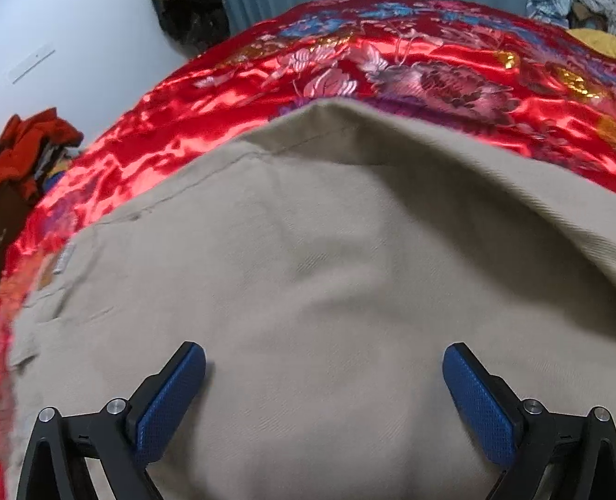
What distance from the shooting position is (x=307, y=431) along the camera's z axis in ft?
0.28

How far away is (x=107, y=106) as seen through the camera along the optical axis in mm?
1342

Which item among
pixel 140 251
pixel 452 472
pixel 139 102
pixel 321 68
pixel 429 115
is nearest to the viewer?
pixel 452 472

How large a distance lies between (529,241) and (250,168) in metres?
0.16

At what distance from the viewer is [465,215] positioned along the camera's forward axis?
0.12m

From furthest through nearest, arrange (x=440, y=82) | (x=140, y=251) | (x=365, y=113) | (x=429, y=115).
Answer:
(x=440, y=82), (x=429, y=115), (x=140, y=251), (x=365, y=113)

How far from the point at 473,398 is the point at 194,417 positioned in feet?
0.33

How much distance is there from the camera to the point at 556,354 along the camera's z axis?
7.5 centimetres

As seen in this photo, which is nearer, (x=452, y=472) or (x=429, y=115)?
(x=452, y=472)

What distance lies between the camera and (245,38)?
0.55 metres

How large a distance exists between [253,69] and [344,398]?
13.89 inches

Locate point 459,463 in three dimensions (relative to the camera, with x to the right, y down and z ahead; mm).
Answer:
(49, 70, 65)

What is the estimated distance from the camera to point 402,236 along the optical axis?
120 mm

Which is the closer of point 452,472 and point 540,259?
point 452,472

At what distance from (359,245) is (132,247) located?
13.7 cm

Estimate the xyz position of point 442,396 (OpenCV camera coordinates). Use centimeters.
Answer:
(4.8, 5.2, 8.4)

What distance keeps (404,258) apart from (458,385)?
0.184 feet

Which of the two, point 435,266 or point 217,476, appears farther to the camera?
point 435,266

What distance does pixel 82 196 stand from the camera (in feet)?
0.83

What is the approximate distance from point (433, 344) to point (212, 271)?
10.5cm

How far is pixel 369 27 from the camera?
0.35 m

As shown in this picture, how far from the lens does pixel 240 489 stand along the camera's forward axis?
0.07 m

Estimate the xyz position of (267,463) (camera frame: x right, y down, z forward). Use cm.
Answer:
(-1.5, 7.3, 7.8)
